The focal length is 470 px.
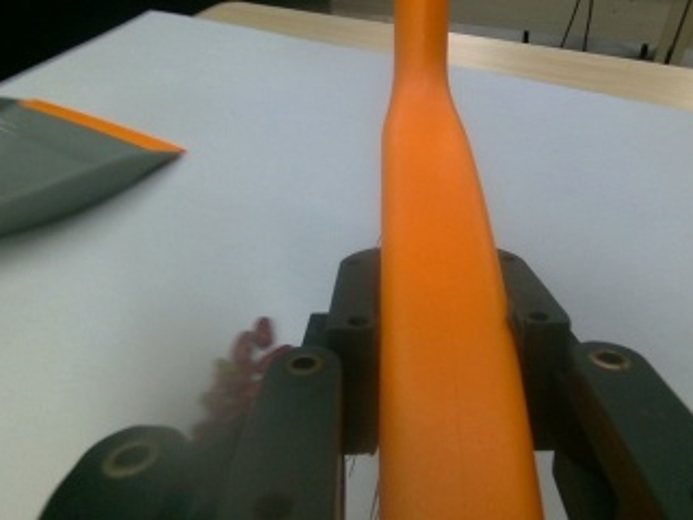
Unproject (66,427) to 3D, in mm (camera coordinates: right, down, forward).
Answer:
(-108, 65, 191)

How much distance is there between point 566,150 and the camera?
259 millimetres

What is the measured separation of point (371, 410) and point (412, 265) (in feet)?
0.083

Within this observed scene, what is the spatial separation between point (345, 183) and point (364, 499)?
0.552 ft

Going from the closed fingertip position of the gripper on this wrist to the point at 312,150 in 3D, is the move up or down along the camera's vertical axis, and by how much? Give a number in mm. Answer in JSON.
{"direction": "up", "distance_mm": 75}

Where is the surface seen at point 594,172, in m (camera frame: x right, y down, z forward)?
(0.134, -0.047, 0.243)

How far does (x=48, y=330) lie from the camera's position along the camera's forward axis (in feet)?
0.748

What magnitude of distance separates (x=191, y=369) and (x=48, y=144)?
239mm

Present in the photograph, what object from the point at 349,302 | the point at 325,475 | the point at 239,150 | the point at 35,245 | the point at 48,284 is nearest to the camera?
the point at 325,475

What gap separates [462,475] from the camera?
0.063 m

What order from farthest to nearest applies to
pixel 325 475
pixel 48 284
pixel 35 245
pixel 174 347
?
1. pixel 35 245
2. pixel 48 284
3. pixel 174 347
4. pixel 325 475

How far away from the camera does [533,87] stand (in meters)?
0.310

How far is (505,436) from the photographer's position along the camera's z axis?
0.065m

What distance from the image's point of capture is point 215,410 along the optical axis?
18.4 centimetres

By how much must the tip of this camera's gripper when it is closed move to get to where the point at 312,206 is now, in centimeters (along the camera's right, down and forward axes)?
(-3.6, -3.5, 14.8)

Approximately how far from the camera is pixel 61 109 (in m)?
0.377

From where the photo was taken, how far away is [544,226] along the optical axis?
0.223 m

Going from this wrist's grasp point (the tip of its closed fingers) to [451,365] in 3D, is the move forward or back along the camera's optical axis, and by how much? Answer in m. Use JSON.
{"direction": "back", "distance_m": 0.039}

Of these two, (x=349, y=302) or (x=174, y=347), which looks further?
(x=174, y=347)

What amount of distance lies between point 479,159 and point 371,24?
273 mm

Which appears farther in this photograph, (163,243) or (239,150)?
(239,150)

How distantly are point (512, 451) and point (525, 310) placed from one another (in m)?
0.023

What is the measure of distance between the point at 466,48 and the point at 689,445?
41.9 centimetres

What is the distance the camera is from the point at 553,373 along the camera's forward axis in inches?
2.89

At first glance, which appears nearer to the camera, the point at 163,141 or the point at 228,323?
the point at 228,323

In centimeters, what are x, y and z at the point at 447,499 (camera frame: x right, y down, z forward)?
(1.3, 3.2, 6.2)

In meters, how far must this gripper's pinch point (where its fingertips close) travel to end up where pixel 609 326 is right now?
0.114
